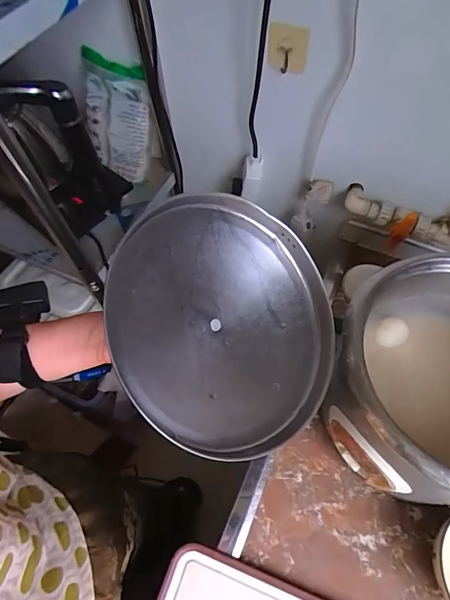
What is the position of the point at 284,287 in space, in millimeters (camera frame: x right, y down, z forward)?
(67, -14, 411)

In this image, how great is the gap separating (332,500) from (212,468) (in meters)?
0.778

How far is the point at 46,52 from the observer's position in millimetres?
624

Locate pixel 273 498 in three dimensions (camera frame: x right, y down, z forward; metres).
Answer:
(0.070, 0.282, 0.517)

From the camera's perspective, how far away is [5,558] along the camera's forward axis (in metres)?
0.264

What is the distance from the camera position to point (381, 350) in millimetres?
507

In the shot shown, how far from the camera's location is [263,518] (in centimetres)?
50.7

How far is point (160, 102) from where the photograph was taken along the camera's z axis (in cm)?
68.5

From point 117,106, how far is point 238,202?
45.0cm

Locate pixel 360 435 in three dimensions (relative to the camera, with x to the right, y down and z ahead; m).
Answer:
(0.157, 0.157, 0.422)

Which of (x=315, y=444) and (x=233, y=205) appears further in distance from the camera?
(x=315, y=444)

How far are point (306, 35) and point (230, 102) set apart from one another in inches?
21.06

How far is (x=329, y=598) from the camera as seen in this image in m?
0.458

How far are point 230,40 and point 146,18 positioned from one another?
0.201 meters

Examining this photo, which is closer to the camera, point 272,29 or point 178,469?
point 272,29

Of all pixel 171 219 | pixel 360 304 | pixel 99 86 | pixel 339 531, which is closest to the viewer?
pixel 171 219

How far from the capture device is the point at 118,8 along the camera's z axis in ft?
1.955

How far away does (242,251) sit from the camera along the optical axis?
39.8 centimetres

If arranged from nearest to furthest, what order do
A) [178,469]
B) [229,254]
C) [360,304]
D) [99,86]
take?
[229,254], [360,304], [99,86], [178,469]

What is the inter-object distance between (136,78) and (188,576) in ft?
2.490

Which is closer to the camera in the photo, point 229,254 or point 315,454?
point 229,254

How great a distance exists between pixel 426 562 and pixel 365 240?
0.530 m

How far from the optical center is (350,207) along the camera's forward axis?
0.648 meters
